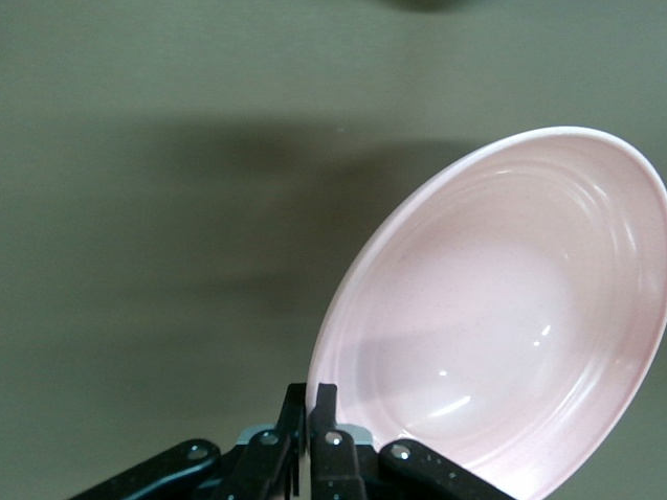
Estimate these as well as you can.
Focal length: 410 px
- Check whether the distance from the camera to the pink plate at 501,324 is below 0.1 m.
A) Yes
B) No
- B
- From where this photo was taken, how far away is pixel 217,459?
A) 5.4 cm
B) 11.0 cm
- B
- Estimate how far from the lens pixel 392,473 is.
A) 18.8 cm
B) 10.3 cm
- B
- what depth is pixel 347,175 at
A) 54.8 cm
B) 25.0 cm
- B
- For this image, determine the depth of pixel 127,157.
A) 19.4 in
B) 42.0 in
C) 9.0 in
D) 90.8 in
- C
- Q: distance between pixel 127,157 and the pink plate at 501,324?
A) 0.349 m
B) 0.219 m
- B
